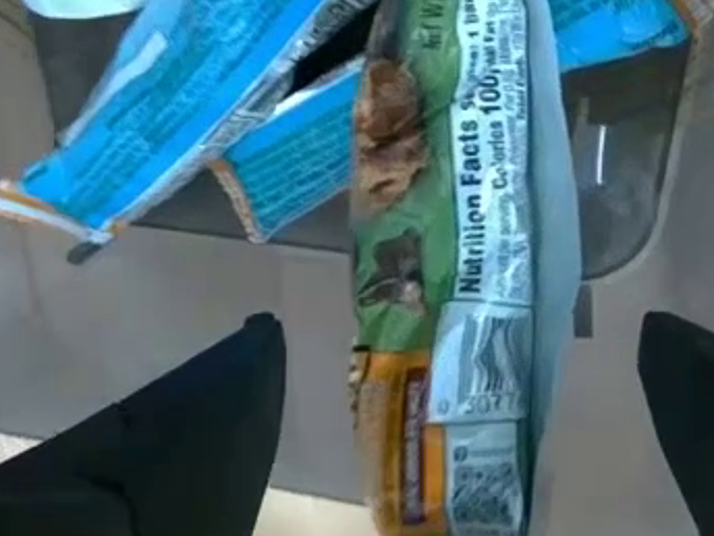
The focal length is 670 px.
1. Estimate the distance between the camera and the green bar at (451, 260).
About 0.104 m.
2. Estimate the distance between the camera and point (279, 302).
About 0.218 m.
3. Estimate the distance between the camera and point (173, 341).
About 0.239 m.
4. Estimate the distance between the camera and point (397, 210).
About 0.107 m.
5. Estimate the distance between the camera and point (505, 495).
About 0.103 m.
